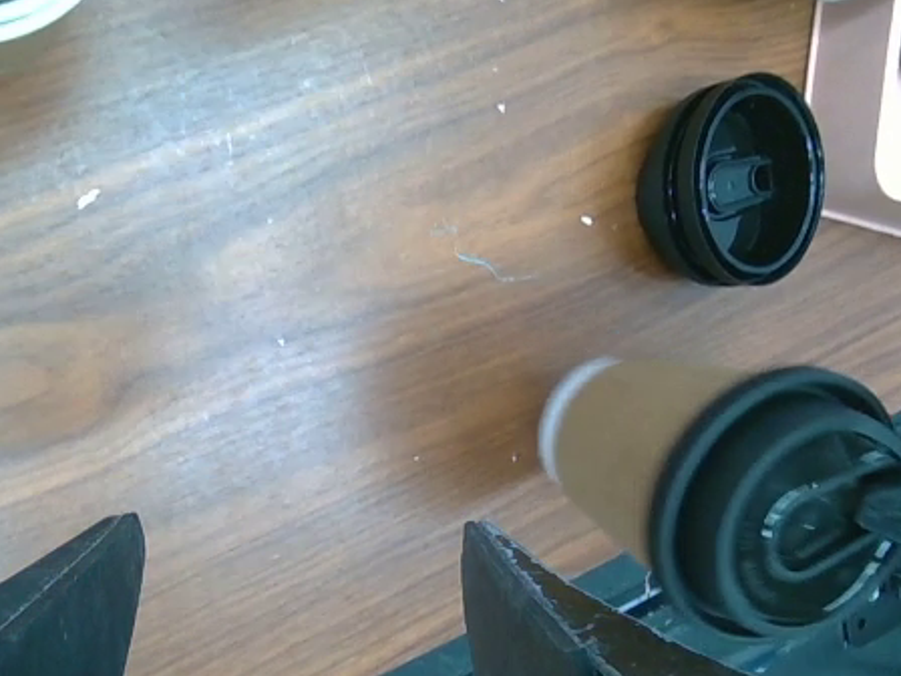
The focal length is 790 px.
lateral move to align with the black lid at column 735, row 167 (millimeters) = 187 right
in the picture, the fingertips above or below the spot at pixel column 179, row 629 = above
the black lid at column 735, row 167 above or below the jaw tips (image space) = above
